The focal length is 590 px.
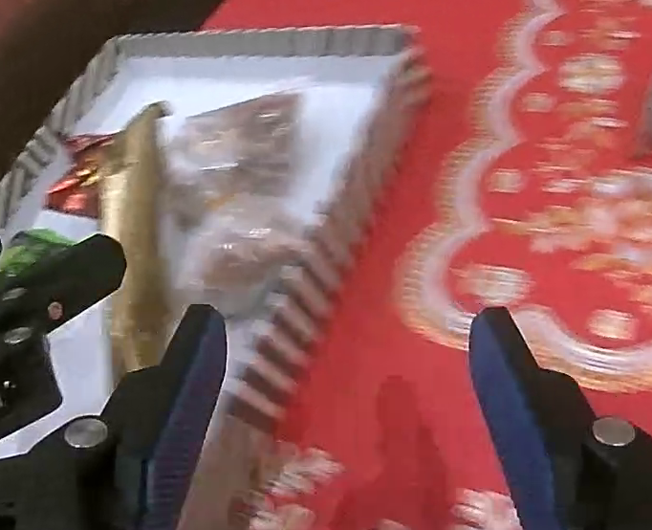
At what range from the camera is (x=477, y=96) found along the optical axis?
0.857 feet

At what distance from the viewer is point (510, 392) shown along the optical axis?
9.7cm

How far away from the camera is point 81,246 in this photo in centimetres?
17.0

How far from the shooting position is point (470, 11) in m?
0.295

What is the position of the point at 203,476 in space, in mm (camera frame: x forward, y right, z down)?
(184, -40, 71)

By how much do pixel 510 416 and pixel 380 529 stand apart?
0.108m

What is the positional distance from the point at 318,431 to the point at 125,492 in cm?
13.9

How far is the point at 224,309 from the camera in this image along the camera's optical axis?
23.4 centimetres

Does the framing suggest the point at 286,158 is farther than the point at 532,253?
Yes

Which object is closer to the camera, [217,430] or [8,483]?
[8,483]

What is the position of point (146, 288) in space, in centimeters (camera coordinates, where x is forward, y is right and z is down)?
(23.9, -7.5, 1.1)

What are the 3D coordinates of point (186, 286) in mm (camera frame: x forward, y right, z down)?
(234, -56, 10)

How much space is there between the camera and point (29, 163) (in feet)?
1.082

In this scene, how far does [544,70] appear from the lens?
0.830 feet

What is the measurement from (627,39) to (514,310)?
150 millimetres

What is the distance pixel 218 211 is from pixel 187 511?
12.1cm

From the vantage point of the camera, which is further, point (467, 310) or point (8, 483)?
point (467, 310)

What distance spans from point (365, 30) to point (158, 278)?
14.7 centimetres

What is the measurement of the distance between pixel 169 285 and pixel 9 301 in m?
0.104

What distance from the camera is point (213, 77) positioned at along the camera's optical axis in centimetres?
33.8

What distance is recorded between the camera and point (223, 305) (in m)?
0.232

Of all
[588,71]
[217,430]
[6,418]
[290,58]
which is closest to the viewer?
[6,418]

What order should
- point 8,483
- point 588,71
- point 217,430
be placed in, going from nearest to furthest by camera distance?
point 8,483, point 217,430, point 588,71
